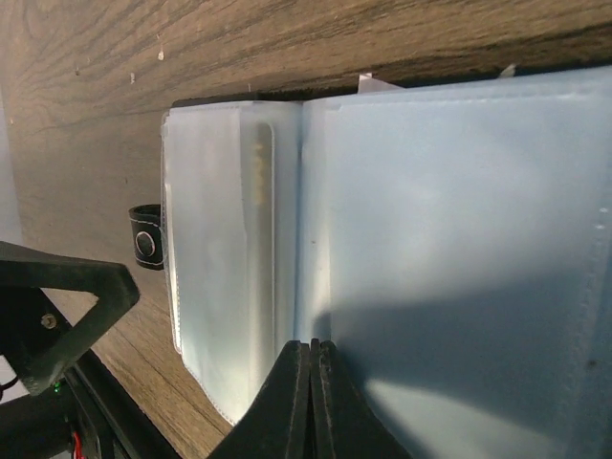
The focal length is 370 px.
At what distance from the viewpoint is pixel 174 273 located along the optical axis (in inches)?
5.37

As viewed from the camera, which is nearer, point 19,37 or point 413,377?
point 413,377

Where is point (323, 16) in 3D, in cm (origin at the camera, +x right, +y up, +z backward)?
(0.5, 5.2, -9.0)

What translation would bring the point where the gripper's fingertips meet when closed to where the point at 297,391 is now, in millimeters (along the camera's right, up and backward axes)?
(-3, 5, 27)

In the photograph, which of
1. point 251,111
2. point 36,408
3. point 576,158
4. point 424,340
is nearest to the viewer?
point 576,158

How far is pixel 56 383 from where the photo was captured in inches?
13.88

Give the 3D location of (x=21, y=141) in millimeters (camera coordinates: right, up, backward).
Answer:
(-327, 102, -427)

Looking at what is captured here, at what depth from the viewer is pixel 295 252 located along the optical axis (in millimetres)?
95

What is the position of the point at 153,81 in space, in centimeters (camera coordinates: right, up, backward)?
(-6.6, 6.4, -16.1)

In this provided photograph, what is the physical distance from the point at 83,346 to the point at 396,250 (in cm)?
12.9

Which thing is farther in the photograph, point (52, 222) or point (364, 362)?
point (52, 222)

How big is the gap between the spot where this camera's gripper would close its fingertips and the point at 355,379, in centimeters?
1.6

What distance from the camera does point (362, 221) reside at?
0.076 meters

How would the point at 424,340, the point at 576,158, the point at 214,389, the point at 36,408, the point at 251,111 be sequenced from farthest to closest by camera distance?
the point at 36,408 > the point at 214,389 > the point at 251,111 > the point at 424,340 > the point at 576,158

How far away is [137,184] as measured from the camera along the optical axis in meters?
0.191

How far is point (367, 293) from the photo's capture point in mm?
78

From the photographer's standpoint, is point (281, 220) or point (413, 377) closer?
point (413, 377)

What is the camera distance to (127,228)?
208 mm

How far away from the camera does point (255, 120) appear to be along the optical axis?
0.296 ft

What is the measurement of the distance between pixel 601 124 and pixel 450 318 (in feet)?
0.119

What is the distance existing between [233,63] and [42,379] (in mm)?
143

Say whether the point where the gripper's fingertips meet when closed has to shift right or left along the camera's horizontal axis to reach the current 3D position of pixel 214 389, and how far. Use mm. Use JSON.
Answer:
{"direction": "left", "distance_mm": 32}

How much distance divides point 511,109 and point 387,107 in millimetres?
21

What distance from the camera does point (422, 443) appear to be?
0.073m

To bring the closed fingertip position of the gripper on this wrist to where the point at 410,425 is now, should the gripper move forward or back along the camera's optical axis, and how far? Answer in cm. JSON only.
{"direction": "back", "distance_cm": 2.1}

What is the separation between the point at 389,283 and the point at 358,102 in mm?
36
